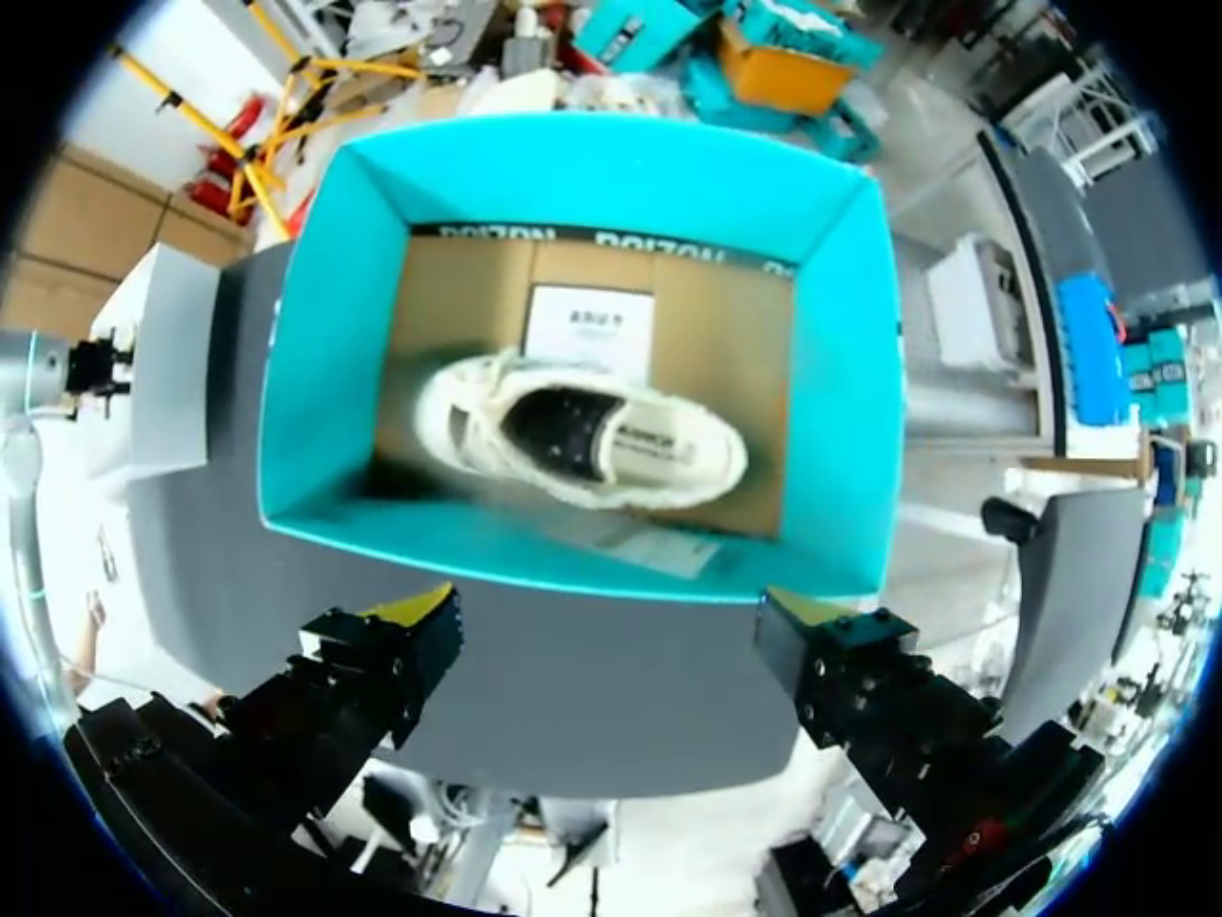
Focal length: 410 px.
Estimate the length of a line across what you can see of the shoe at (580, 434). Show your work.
Actual size ≈ 8.1 cm
Edges: (561, 499), (600, 373)
Size in the image = √((600 − 561)² + (499 − 373)²) = 132 px
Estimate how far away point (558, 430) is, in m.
0.287
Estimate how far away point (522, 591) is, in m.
0.347
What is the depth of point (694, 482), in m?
0.306
